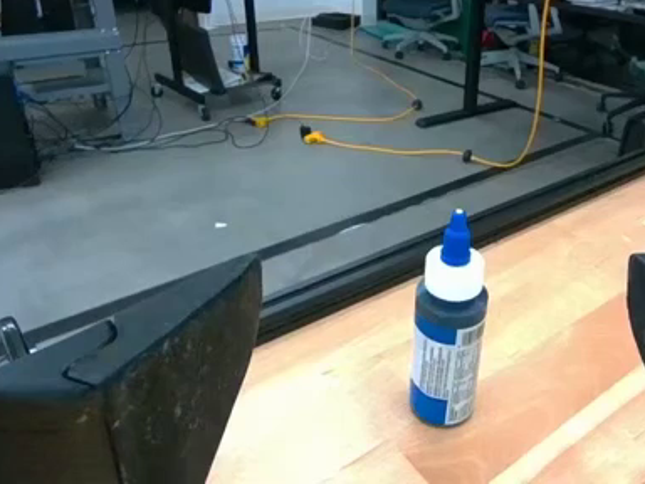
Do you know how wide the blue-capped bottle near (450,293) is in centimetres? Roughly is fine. 3 cm
